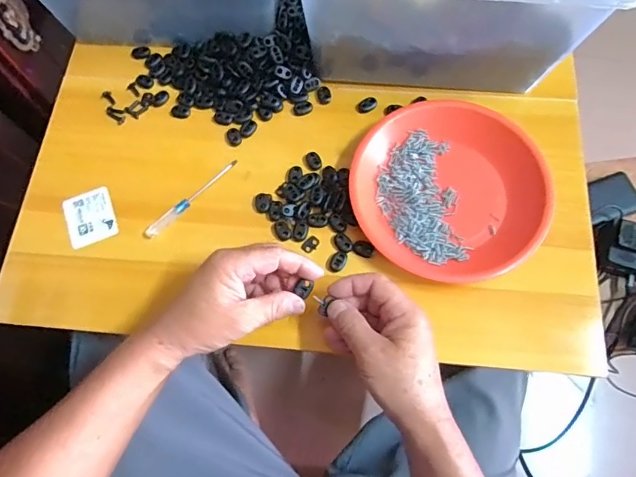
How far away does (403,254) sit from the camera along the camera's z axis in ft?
1.42

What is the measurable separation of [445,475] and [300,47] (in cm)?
44.2

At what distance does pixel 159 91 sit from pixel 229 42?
10.0 centimetres

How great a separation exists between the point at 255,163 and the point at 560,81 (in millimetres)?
361

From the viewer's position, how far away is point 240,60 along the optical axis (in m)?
0.50

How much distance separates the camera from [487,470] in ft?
1.61

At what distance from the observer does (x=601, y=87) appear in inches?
44.81

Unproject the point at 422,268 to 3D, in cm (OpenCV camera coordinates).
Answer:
(10.1, 2.9, 42.7)

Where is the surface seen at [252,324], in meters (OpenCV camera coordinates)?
(-0.053, 0.070, 0.358)

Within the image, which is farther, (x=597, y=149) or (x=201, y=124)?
(x=597, y=149)

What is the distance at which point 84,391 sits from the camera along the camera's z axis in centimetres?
34.1

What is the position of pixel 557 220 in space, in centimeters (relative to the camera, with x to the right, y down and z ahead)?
(25.1, -1.9, 46.7)

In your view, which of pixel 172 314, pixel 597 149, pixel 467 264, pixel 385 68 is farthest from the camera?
pixel 597 149

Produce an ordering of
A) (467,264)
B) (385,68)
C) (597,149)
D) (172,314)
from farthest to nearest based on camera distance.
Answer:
(597,149) > (385,68) > (467,264) > (172,314)

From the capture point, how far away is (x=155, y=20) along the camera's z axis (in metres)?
0.54

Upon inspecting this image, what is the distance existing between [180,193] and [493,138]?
334 mm

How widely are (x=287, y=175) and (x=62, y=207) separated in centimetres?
24.6

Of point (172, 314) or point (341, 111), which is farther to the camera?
point (341, 111)

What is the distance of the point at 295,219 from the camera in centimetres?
45.5

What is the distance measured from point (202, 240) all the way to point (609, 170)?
701 mm

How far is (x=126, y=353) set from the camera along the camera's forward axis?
13.74 inches

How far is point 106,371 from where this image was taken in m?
0.34
